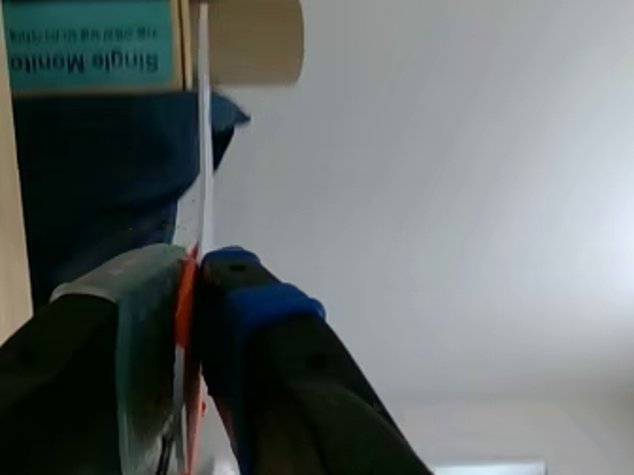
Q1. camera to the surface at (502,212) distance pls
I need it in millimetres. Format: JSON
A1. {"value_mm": 1578}

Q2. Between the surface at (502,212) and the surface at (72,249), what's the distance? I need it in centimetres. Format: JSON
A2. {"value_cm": 114.5}

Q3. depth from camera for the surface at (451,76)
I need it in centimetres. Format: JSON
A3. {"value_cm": 124.9}

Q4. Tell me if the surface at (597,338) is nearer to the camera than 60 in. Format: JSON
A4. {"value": false}

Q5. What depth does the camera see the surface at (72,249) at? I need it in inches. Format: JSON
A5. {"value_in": 23.5}

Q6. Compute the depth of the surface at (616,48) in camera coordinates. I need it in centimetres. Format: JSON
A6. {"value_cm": 120.5}

